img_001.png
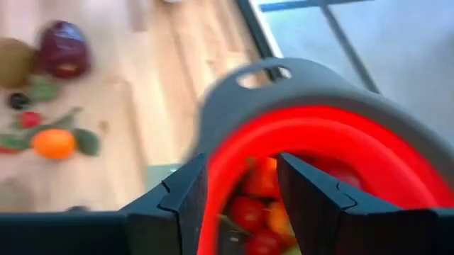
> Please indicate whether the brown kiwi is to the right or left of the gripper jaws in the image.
Left
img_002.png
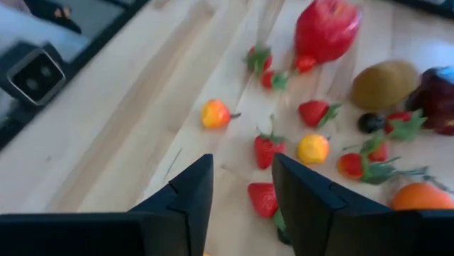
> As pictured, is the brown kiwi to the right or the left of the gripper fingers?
Right
